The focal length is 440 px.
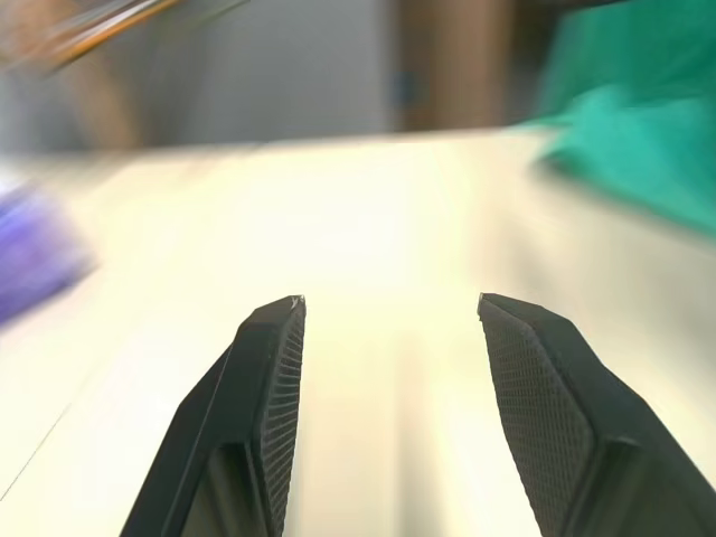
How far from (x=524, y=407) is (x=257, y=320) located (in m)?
0.05

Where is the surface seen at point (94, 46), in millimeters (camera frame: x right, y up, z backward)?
(-245, 208, -403)

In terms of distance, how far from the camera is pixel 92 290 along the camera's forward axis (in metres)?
0.33

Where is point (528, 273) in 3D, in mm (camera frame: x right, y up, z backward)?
(107, -3, -276)

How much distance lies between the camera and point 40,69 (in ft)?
1.20

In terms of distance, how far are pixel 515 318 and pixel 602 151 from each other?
0.32m

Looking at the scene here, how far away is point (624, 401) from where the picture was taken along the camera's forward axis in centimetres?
6.3

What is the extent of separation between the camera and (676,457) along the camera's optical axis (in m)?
0.06

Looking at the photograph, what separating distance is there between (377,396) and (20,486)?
0.577 ft

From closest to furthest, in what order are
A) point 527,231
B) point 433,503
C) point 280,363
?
point 280,363, point 433,503, point 527,231

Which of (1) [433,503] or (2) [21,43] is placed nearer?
(1) [433,503]

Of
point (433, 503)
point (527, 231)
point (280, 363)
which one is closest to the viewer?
point (280, 363)

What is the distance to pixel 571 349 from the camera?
0.07m

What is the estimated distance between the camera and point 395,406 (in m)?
0.21

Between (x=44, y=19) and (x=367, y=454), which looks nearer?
(x=367, y=454)

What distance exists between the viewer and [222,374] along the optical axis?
0.233 feet

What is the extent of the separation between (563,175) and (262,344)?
1.164ft

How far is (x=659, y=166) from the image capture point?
0.33 metres

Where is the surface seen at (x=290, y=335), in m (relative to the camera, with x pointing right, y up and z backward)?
(-0.013, -0.012, -0.084)

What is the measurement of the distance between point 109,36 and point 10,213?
0.691 feet

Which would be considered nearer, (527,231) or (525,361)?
(525,361)

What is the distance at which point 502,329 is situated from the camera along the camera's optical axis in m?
0.09
